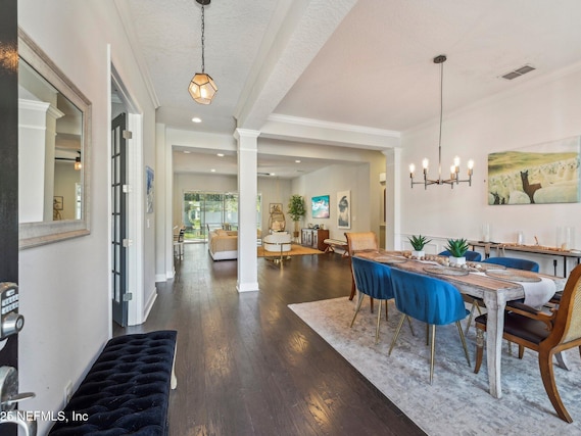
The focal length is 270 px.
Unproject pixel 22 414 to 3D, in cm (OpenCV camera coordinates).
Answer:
(-62, 45, 66)

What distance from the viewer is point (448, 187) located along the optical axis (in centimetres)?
475

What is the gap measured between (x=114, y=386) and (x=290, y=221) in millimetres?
11984

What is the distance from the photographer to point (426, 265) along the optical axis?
2850mm

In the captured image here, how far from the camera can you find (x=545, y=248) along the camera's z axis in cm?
325

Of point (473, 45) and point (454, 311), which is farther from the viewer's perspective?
point (473, 45)

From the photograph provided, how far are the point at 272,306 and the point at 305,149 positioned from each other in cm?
415

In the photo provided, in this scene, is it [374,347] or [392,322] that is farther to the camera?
[392,322]

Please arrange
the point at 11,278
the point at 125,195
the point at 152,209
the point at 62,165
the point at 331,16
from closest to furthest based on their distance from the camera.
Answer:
the point at 11,278, the point at 62,165, the point at 331,16, the point at 125,195, the point at 152,209

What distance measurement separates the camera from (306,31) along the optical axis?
6.99ft

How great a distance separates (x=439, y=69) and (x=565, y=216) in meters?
2.41

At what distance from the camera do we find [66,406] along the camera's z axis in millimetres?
1276

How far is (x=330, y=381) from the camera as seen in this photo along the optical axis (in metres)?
2.20

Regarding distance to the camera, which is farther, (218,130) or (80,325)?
(218,130)

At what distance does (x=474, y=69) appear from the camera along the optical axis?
328cm

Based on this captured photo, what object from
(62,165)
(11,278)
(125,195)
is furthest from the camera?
(125,195)

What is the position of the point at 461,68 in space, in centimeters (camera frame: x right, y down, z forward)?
(211, -184, 327)

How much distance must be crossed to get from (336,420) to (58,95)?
2421mm

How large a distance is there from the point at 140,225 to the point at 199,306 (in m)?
1.45

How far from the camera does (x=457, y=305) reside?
2.19 m

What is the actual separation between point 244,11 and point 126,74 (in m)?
1.28

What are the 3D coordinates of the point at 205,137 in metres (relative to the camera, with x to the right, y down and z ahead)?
(-1.77, -1.70, 5.81)

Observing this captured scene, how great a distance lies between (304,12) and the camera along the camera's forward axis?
1954 mm
